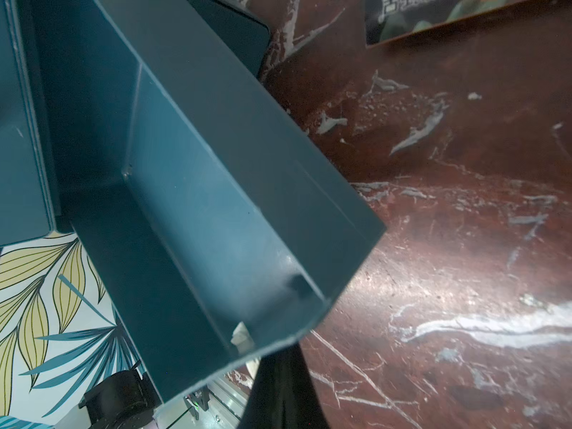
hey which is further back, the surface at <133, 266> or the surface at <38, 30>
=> the surface at <133, 266>
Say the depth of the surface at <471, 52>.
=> The depth is 4.8 in.
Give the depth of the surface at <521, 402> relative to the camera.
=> Its depth is about 5.4 in.
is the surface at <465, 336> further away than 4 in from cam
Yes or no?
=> yes
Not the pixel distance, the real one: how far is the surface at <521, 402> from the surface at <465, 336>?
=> Around 1.5 in, point to point.
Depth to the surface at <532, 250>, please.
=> The camera is 4.8 in from the surface at <532, 250>.
